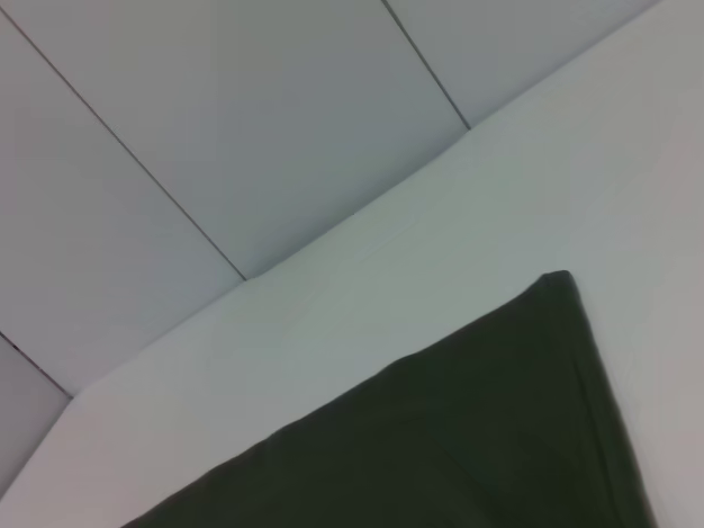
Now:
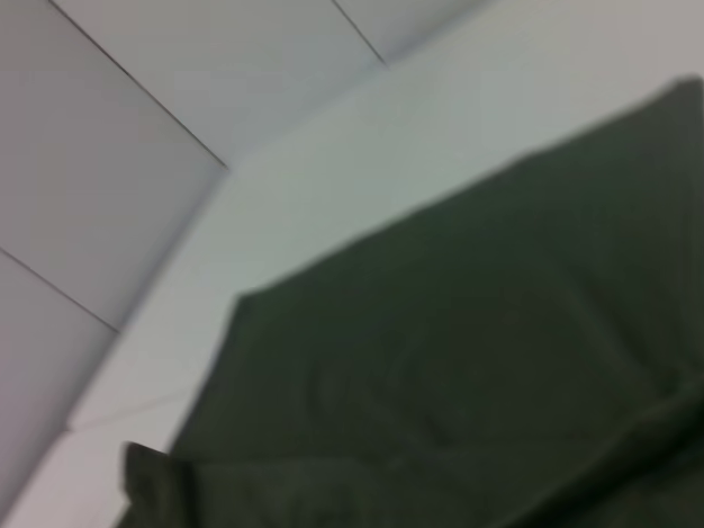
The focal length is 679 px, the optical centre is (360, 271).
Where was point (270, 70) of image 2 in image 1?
[124, 290]
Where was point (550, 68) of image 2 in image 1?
[415, 273]
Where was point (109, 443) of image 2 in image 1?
out of view
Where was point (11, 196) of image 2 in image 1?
out of view
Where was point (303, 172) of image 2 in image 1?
[155, 396]
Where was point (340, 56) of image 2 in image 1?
[201, 275]
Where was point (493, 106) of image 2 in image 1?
[360, 312]
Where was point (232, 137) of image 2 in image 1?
[77, 364]
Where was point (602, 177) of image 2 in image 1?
[483, 374]
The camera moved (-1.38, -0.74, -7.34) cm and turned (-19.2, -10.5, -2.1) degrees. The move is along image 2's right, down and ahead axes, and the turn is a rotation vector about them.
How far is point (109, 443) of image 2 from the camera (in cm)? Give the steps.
Match in image 1: out of view, so can't triangulate
Depth by eye ≈ 79.6 cm
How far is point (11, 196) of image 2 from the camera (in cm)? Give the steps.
Match in image 1: out of view, so can't triangulate
Depth by eye ≈ 101.1 cm
